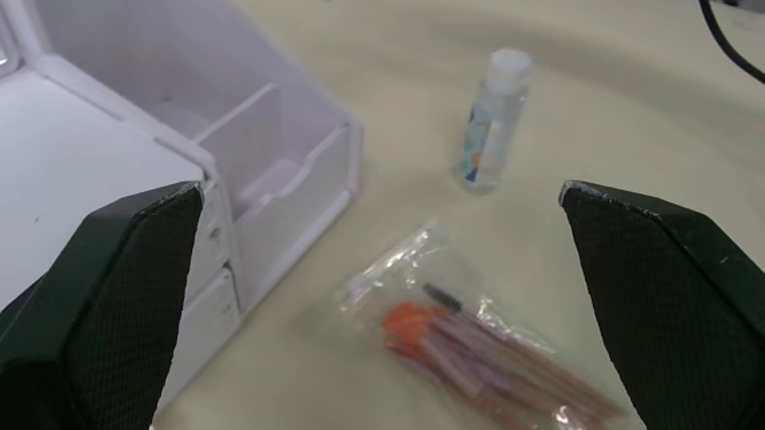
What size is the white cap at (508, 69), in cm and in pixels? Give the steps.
Actual span ≈ 2.7 cm
Edges: (504, 93), (513, 50)
Span in pixels = √((513 − 504)² + (93 − 50)²) = 44 px
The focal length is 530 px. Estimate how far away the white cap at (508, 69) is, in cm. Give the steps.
Depth = focal length × actual span ÷ span in pixels = 530 × 2.7 ÷ 44 = 32.5 cm
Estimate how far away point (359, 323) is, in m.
0.304
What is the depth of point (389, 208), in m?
0.369
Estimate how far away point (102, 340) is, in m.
0.062
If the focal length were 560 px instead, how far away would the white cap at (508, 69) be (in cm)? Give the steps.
Depth = focal length × actual span ÷ span in pixels = 560 × 2.7 ÷ 44 = 34.4 cm
